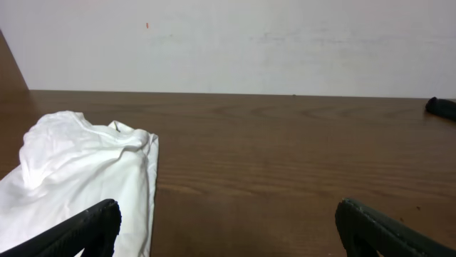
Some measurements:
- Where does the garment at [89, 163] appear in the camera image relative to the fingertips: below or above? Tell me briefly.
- The garment at [89, 163] appears above the fingertips in the camera image.
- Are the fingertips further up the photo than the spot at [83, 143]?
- No.
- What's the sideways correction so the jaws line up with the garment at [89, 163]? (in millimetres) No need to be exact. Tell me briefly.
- From here, 184 mm to the left.
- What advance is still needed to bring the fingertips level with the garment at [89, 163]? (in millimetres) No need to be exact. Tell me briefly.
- About 180 mm along the axis.
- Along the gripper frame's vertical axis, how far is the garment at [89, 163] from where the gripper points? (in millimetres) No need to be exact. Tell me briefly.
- Move the gripper 101 mm down.
